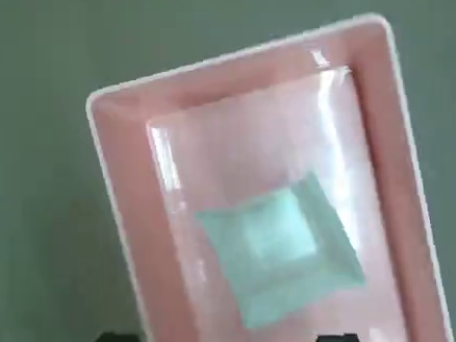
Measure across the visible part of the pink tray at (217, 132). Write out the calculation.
Real size ≈ 23.6 cm
Edges: (130, 275), (427, 216)
Apparent size = √((427 − 130)² + (275 − 216)²) = 303 px
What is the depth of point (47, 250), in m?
0.439
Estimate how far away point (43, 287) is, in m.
0.444
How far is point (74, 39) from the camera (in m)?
0.413
